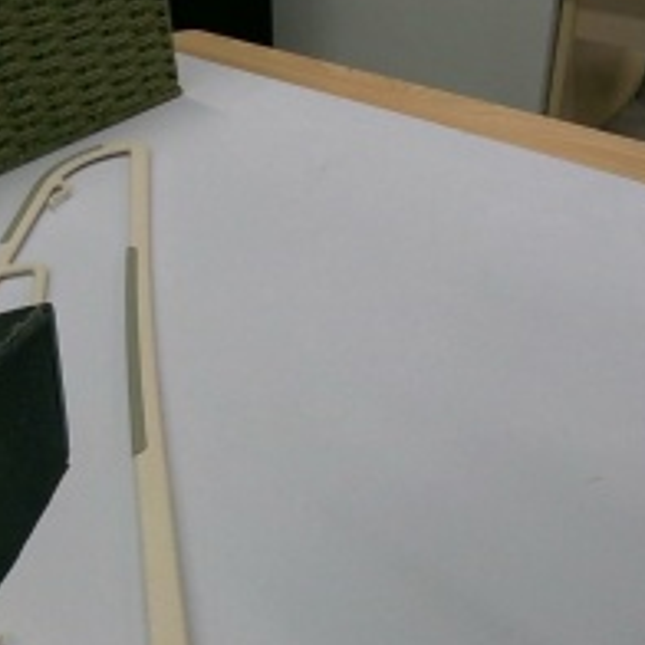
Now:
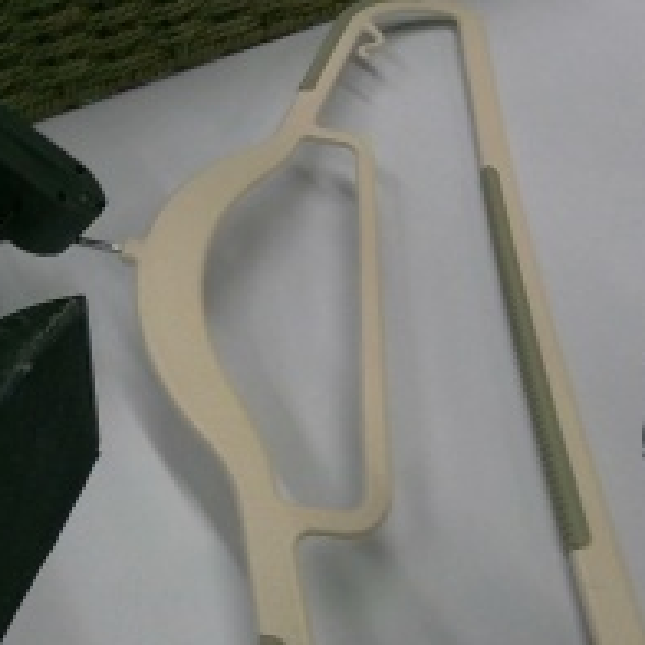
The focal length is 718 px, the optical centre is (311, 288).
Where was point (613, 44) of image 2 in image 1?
[221, 154]
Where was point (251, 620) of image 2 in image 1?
out of view
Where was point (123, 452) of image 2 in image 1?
out of view
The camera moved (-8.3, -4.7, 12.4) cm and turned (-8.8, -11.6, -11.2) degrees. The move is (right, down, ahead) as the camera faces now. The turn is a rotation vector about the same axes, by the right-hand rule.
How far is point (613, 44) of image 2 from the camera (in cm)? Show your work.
In image 1: (221, 154)
Lens distortion: small
Without the rotation = (221, 154) rotated by (8.8, 11.6, 11.2) degrees = (406, 35)
Shift in x = 406 − 613 = -207 px
Pixels from centre = 406 − 311 = 95 px
Depth = (focal length × move right − pixels from centre × move ahead) ÷ shift = (718 × (-8.3) − 95 × 12.4) ÷ (-207) = (-5959.4 − 1178) ÷ (-207) = -7137.4 ÷ (-207) = 34.5 cm
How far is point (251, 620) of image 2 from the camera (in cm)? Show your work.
In image 1: out of view, so can't triangulate
Depth ≈ 16.2 cm
